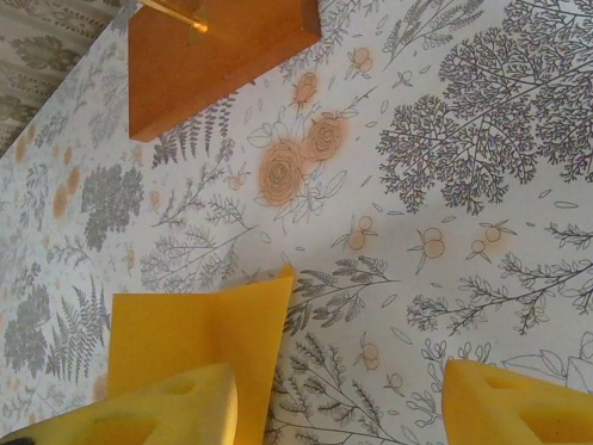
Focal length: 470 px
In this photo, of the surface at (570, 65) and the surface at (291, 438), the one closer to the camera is the surface at (570, 65).
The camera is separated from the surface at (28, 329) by 594 millimeters.
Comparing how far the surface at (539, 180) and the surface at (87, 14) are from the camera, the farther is the surface at (87, 14).
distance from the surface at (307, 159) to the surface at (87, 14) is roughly 395 millimeters
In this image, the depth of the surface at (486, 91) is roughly 214 millimeters.
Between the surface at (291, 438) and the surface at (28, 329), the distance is 450 millimeters.
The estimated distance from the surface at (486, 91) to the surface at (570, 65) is 38 millimeters.
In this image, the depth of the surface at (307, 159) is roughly 292 millimeters.
